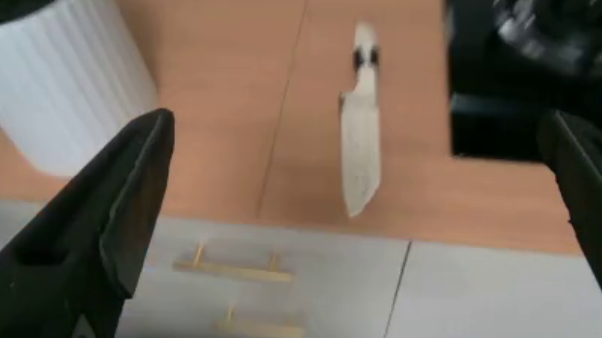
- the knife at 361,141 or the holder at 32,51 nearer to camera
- The holder.
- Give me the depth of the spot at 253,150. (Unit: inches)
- 20.8 in.
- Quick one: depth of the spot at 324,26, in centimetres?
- 61.8 cm.
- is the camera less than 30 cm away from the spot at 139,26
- No.
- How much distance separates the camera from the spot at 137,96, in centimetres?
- 51.4 cm.
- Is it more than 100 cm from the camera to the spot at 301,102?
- No.
